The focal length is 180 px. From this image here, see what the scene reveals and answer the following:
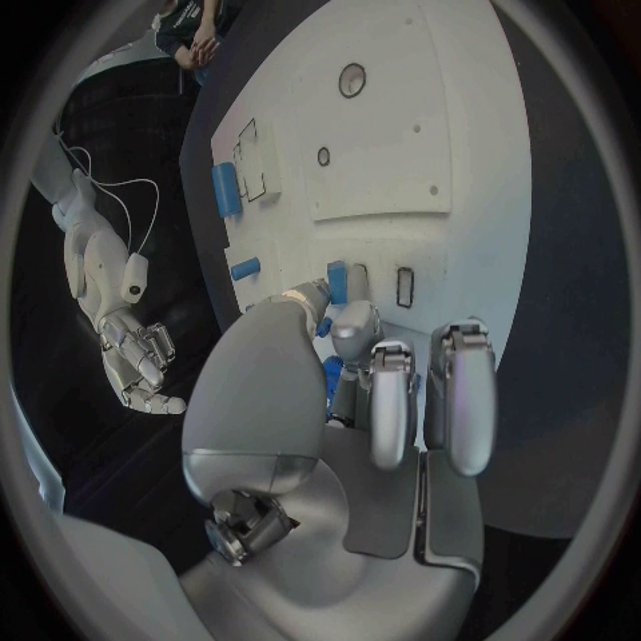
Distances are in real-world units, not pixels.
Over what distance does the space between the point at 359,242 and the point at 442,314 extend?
0.075m

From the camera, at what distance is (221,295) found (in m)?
0.430

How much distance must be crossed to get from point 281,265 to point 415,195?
0.527ft

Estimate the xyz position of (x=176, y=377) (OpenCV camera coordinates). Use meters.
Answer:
(-0.861, 0.259, 0.836)

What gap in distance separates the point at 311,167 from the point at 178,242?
0.955 meters

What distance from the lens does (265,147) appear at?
144mm

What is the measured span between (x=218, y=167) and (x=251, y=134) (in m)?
0.076

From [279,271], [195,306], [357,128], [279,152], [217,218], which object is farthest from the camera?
[195,306]

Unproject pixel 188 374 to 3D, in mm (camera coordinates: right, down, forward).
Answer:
(-783, 244, 862)

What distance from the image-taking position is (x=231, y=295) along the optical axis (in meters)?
0.376

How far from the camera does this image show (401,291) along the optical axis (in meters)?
0.124

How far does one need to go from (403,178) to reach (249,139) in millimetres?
164

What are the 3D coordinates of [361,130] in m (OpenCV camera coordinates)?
(0.025, -0.103, 0.095)

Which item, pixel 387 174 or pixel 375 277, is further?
pixel 375 277

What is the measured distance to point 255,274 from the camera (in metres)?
0.240

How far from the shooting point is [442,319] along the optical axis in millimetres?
116

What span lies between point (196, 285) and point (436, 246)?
1024mm

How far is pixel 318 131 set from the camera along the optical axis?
0.113 metres

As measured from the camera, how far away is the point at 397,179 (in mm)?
96

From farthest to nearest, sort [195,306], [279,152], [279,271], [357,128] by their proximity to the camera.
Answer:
[195,306]
[279,271]
[279,152]
[357,128]

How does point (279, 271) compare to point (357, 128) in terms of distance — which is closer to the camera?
point (357, 128)

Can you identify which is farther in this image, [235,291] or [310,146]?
[235,291]

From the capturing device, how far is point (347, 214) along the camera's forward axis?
0.417 feet
